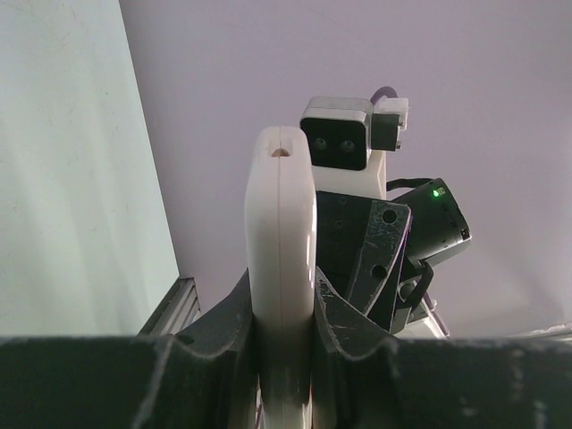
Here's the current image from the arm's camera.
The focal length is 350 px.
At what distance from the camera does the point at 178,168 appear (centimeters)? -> 73.8 cm
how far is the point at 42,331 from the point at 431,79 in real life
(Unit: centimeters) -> 75.4 cm
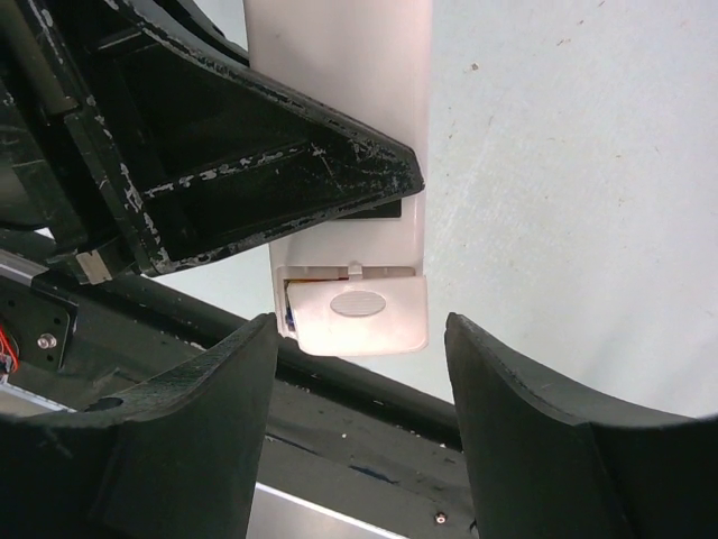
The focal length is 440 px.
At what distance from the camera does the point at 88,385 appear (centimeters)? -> 40.1 cm
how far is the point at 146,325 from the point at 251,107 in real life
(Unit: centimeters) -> 31.5 cm
